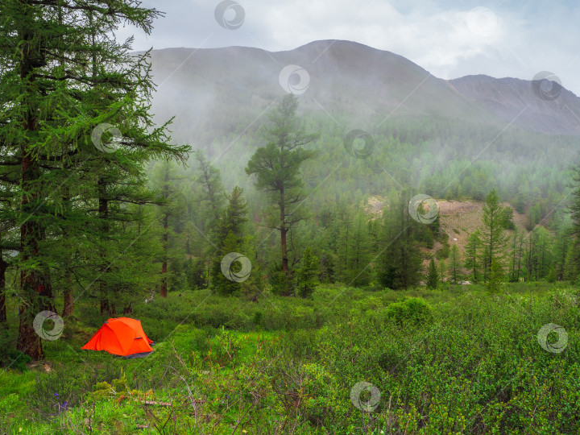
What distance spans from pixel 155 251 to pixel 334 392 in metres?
16.5

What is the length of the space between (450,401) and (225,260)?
70.9ft

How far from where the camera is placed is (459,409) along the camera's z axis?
3.95 metres

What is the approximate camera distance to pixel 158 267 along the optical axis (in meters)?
22.0

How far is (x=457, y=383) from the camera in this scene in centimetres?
453

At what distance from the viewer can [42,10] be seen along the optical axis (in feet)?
30.9

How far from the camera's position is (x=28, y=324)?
940 cm

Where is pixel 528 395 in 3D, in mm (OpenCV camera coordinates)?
(2801, 2096, 4118)

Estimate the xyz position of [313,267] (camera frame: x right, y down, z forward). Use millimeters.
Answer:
(1621, 3406, 23732)

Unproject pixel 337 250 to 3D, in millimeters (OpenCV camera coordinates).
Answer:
(6465, 4501, 47666)

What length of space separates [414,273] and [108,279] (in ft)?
82.6

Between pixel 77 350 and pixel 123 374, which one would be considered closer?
pixel 123 374

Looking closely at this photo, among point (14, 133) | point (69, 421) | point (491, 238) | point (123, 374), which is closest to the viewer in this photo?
point (69, 421)

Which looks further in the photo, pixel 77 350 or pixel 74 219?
pixel 77 350

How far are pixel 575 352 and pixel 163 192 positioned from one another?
1026 inches

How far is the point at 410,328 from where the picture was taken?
26.7ft

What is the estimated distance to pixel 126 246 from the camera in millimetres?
13939

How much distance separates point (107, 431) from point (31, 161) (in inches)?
312

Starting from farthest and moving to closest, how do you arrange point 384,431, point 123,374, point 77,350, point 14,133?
point 77,350, point 14,133, point 123,374, point 384,431

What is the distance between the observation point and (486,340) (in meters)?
6.27

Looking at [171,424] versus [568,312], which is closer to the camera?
[171,424]

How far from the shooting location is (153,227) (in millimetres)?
20947

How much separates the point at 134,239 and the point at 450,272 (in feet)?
181
